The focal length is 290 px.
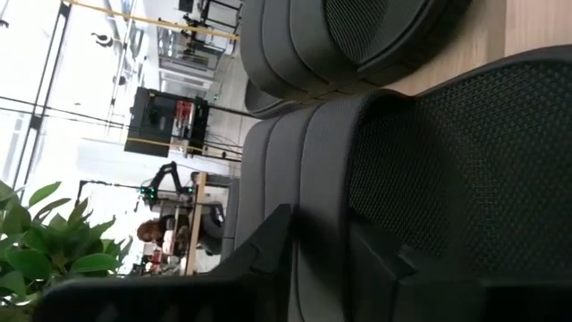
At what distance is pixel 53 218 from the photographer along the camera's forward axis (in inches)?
10.23

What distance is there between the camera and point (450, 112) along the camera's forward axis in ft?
0.353

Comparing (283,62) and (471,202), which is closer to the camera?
(471,202)

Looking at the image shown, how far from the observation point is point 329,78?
0.542ft

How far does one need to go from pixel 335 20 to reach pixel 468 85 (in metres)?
0.070

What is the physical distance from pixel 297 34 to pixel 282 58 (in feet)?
0.058

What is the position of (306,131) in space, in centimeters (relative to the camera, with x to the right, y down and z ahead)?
(0.7, -1.2, 10.7)

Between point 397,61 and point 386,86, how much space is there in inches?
0.96

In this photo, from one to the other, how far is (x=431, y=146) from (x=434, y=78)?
4.2 centimetres

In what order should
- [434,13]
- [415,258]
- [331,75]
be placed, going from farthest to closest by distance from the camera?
[331,75] → [434,13] → [415,258]

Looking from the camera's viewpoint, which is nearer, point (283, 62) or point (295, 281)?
point (295, 281)

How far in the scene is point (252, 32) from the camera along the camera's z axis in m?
0.182

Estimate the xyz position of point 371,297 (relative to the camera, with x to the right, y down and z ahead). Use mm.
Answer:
(22, 35, 77)

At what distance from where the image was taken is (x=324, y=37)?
142 millimetres

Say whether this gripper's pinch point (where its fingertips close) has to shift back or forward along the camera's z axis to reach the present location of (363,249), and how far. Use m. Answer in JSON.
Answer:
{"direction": "back", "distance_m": 0.030}

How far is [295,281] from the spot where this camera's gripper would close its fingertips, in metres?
0.026

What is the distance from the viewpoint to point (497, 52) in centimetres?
11.5

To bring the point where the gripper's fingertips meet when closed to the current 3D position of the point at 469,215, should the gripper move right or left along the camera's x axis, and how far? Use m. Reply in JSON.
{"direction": "right", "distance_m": 0.056}

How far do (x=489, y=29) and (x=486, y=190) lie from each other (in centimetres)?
6.8

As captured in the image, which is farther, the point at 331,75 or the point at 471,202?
the point at 331,75

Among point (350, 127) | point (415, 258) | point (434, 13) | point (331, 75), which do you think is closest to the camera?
point (415, 258)

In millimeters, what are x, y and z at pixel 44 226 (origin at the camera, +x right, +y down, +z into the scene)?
(-208, 53, 243)

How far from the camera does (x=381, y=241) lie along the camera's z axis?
7.5cm

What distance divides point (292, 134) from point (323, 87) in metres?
0.078

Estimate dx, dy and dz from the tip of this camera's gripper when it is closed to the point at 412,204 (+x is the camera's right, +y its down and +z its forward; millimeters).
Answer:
(41, -2, 9)

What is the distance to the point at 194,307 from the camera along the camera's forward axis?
3.6 centimetres

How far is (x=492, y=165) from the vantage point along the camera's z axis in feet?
0.326
